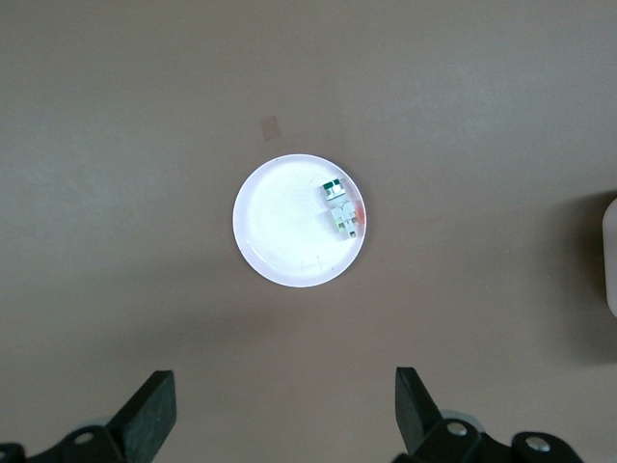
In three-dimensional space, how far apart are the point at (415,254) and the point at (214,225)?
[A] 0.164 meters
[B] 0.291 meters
[B]
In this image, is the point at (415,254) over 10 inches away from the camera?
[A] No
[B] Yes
[B]
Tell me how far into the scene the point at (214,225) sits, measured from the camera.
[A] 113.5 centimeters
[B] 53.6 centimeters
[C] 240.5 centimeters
[B]
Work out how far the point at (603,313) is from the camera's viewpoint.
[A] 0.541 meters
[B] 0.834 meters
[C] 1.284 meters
[A]
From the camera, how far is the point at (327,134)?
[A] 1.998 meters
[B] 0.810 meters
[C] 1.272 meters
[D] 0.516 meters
[D]
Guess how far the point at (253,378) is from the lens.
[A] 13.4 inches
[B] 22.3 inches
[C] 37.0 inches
[B]
